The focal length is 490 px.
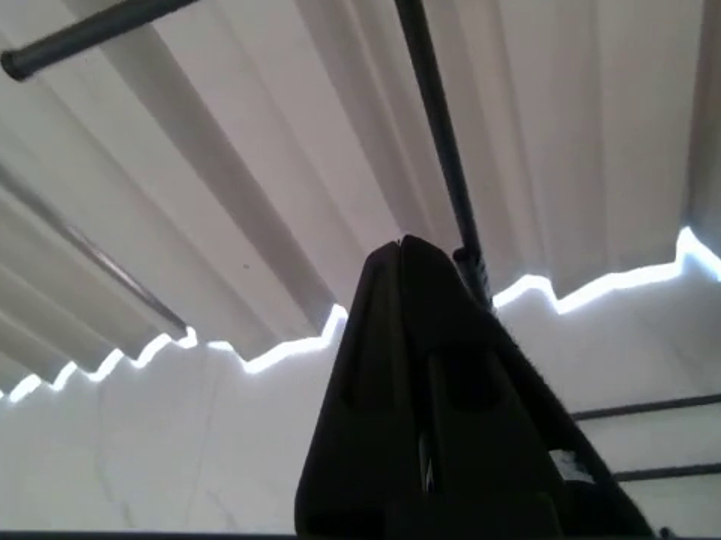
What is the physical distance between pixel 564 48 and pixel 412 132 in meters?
0.316

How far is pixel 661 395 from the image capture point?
110.3 centimetres

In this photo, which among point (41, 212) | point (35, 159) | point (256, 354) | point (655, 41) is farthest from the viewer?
point (256, 354)

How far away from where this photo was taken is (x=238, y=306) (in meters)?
1.379

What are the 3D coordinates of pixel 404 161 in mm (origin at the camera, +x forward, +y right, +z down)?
(1094, 100, -241)

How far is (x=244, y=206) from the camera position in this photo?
3.655 ft

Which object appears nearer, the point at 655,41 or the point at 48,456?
the point at 655,41

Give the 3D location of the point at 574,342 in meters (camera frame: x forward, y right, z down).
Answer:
(1.231, 0.542, 0.186)

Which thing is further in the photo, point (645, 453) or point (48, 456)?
point (48, 456)

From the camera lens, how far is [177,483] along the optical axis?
1365mm

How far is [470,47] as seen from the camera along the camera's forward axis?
885 mm

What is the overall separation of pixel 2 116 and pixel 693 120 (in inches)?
53.62

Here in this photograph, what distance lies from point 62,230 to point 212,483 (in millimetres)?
803

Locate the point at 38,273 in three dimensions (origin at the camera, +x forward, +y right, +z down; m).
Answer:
(1.412, -0.935, 0.012)

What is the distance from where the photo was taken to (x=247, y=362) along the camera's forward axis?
59.92 inches

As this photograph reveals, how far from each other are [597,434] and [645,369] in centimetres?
19.8

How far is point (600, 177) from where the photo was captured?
3.500 ft

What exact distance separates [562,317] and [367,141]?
2.301ft

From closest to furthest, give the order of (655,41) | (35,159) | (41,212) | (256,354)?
(655,41) → (35,159) → (41,212) → (256,354)

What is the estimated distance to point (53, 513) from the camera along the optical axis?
1.443m

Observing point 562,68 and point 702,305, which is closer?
point 562,68

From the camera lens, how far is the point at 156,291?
131.3 cm

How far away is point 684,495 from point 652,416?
169 mm
